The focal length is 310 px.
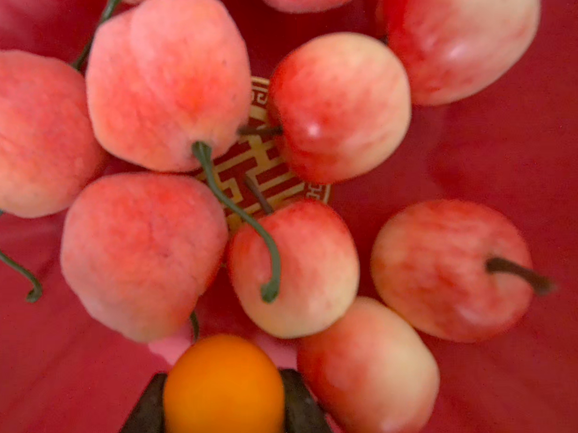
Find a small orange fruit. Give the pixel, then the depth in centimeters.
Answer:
[224,408], 7.1 centimeters

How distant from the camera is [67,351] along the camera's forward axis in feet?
0.303

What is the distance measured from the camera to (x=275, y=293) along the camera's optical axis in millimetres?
70

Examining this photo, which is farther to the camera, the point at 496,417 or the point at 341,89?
the point at 496,417

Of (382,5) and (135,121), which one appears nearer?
(135,121)

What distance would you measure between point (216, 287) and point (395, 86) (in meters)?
0.076

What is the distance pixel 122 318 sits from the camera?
0.069 meters

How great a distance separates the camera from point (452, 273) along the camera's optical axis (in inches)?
3.27

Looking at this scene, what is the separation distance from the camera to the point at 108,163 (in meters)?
0.082

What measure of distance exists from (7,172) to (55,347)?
0.198ft

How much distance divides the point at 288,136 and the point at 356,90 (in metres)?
0.018

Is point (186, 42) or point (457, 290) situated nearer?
point (186, 42)

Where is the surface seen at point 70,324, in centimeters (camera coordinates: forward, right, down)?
(9.5, -7.5, 3.5)

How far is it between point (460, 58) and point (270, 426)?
9.0 cm

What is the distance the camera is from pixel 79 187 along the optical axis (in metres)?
0.072

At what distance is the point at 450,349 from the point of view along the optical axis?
10.7cm

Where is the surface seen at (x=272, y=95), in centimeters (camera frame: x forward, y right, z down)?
(8.0, -0.5, -2.9)

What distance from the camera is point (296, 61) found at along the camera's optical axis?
0.246ft
